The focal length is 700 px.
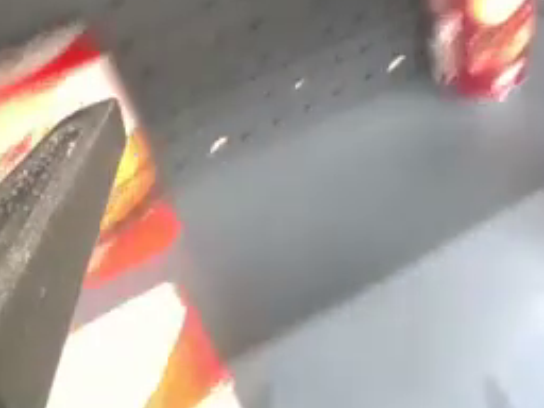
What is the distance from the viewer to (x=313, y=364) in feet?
1.16

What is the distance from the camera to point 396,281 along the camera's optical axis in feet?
1.25

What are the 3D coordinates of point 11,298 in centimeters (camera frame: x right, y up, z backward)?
(-3.1, -1.1, -8.6)

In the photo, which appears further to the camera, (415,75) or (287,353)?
(415,75)

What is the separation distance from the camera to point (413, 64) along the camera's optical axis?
521mm

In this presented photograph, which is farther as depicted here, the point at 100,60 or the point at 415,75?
the point at 415,75

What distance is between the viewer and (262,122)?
19.26 inches

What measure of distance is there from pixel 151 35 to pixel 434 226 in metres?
0.20

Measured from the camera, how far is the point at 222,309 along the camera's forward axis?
38.9cm

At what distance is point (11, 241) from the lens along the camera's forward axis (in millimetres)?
92

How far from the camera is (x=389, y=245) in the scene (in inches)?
15.77

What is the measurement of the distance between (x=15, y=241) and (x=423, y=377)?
27.8cm

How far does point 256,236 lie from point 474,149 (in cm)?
15.6

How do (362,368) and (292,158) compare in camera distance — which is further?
(292,158)

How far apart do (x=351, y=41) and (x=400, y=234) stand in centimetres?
15.6

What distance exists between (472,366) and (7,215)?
284 millimetres

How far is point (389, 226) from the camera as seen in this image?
41.2cm

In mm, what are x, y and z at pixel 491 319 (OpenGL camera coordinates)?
(114, -60, -352)

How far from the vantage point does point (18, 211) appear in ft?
0.32

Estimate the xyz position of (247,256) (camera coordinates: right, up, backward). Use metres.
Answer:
(-0.013, -0.030, -0.415)

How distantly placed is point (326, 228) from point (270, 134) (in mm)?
106
